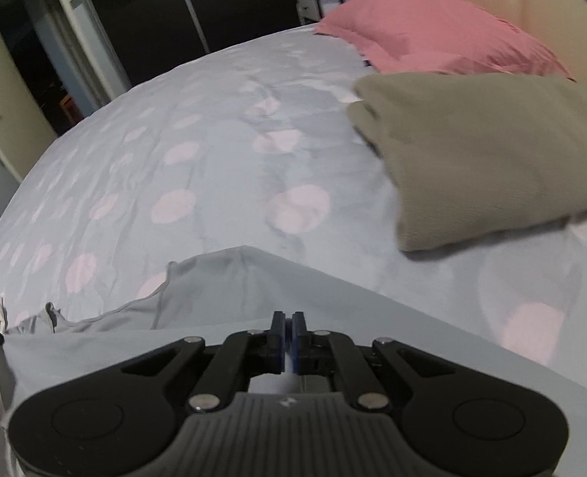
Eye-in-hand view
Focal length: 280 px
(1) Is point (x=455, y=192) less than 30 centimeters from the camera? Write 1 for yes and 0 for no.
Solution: 1
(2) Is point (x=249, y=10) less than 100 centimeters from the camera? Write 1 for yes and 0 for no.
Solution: 0
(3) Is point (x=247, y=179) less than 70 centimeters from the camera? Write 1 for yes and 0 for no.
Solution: 1
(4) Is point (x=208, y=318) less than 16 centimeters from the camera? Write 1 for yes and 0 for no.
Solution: 0
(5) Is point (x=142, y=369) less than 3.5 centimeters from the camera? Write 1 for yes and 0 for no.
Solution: 0
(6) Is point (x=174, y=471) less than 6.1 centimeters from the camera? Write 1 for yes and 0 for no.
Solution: 1
